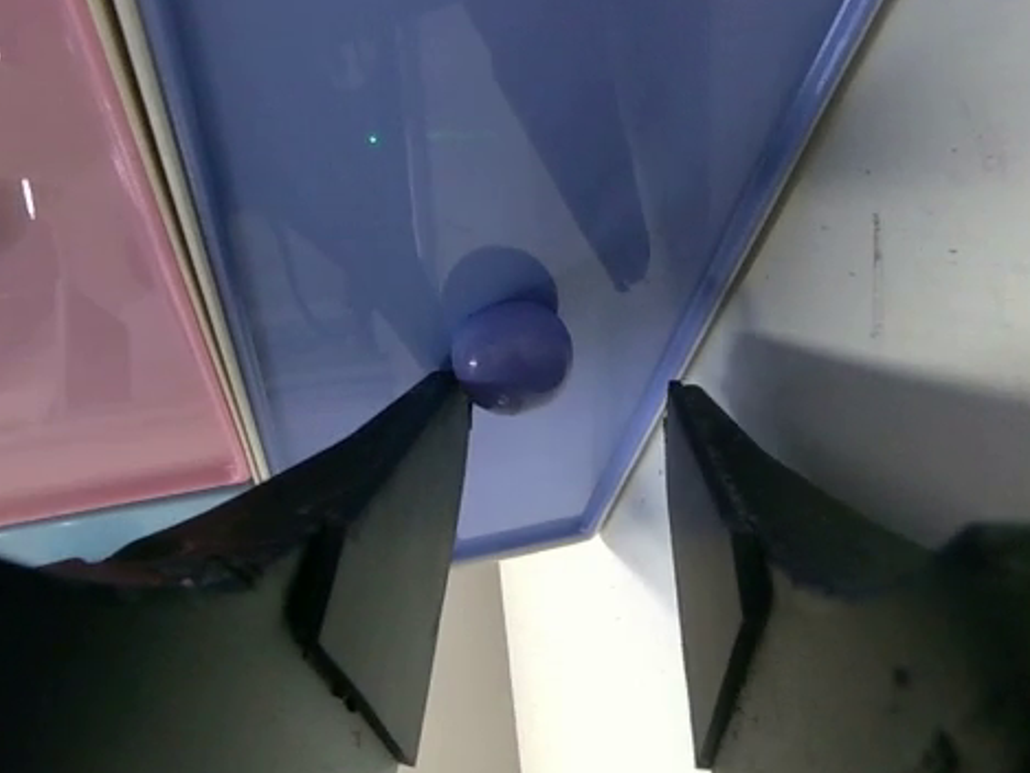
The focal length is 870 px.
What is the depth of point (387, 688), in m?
0.096
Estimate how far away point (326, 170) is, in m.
0.098
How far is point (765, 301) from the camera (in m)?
0.141
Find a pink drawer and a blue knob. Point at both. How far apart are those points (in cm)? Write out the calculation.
Pink drawer: pixel (58, 389), depth ≈ 11.7 cm
Blue knob: pixel (512, 352), depth ≈ 12.9 cm
Offset in the image plane ≈ 6.2 cm
Depth offset = 12.9 - 11.7 = 1.2 cm
Distance = √(offset in the image plane² + depth offset²) = √(6.2² + 1.2²) = 6.3 cm
